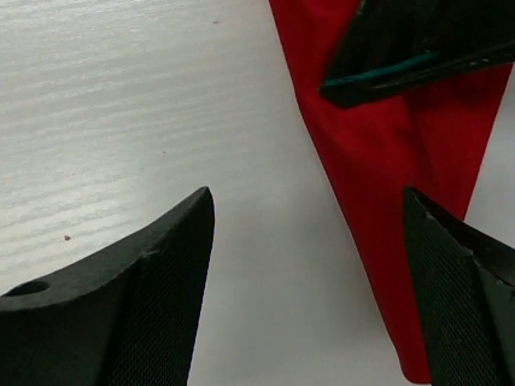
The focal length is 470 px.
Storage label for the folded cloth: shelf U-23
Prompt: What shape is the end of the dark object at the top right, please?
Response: Flat and blunt

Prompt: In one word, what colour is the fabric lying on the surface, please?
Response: Red

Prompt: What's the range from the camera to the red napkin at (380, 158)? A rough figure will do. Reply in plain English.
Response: Roughly 18 cm from the viewpoint.

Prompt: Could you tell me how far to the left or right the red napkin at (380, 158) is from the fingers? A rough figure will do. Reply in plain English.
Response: Close to 3 cm right.

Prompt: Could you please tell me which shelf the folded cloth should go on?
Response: Shelf U-23

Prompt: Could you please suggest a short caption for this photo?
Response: Cloth and gripper over a pale surface

